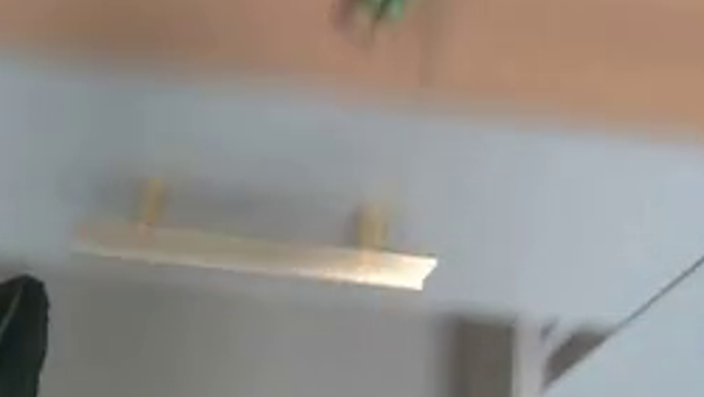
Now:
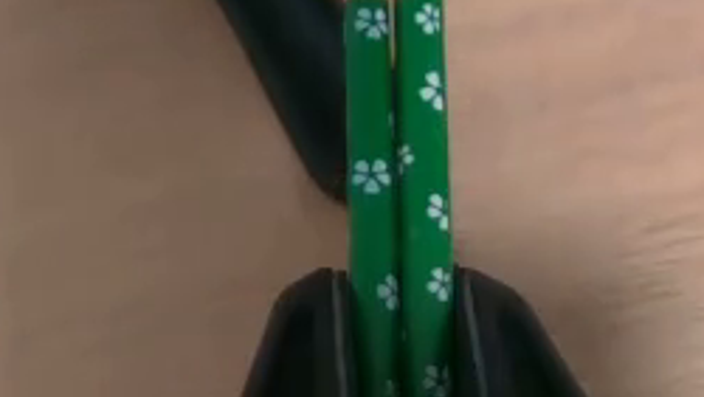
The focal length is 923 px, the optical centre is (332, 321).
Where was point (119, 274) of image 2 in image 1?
out of view
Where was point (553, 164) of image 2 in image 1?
out of view
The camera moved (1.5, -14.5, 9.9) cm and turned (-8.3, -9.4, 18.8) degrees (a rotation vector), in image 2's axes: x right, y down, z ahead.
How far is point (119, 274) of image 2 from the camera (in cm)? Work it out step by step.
In image 1: out of view, so can't triangulate
Depth by eye ≈ 19.3 cm
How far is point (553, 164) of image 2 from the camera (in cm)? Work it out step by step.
In image 1: out of view, so can't triangulate
Depth by eye ≈ 18.5 cm
